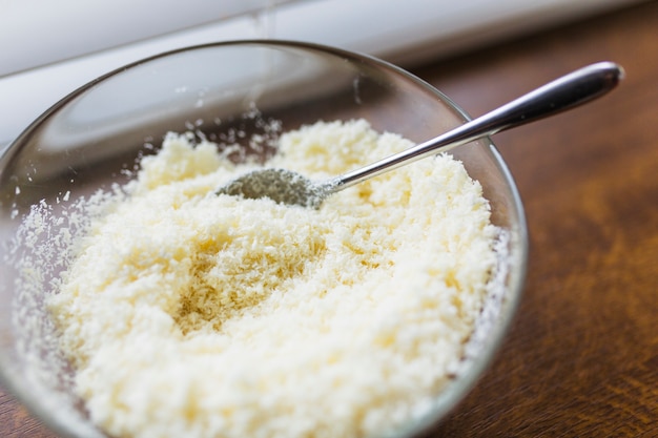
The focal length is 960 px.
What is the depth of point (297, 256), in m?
0.327
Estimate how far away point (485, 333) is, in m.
0.293
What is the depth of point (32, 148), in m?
0.334
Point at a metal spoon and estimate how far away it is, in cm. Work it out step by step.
Pixel: (447, 141)
Endpoints: (220, 191), (620, 78)
Apparent span = √((620 − 220)² + (191 − 78)²) = 416 px
True span ≈ 14.0 cm
Depth = focal length × true span ÷ apparent span = 960 × 14.0 ÷ 416 = 32.3 cm
